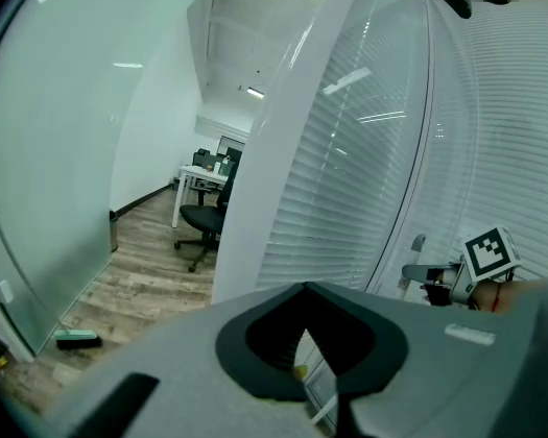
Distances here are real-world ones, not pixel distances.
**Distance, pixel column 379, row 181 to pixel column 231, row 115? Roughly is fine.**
That's roughly 483 cm.

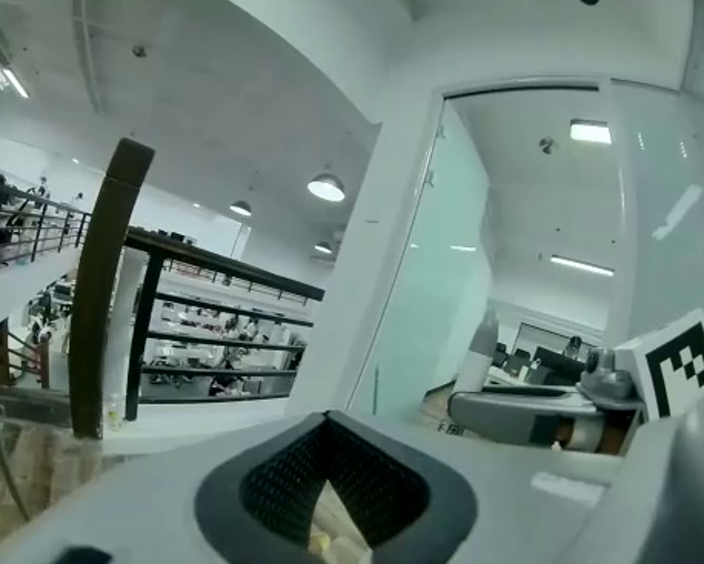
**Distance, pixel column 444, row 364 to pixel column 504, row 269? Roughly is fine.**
That's roughly 283 cm.

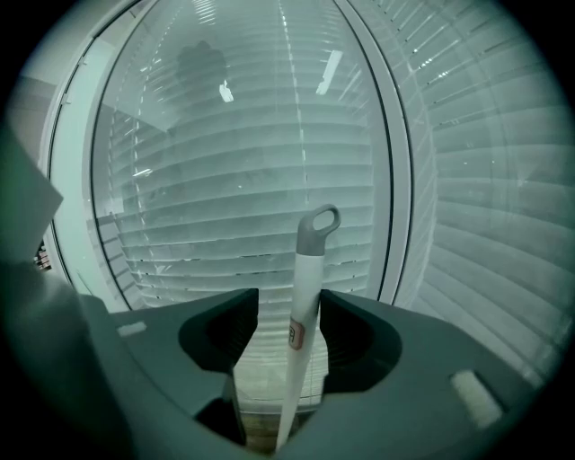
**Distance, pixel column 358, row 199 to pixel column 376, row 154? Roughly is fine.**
That's roughly 5 cm.

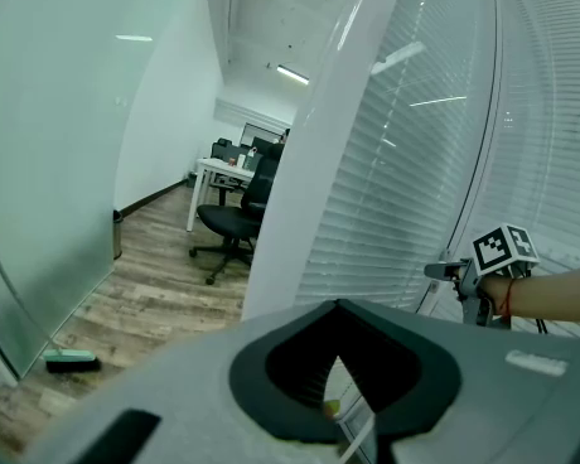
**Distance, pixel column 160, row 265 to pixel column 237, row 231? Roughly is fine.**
That's roughly 71 cm.

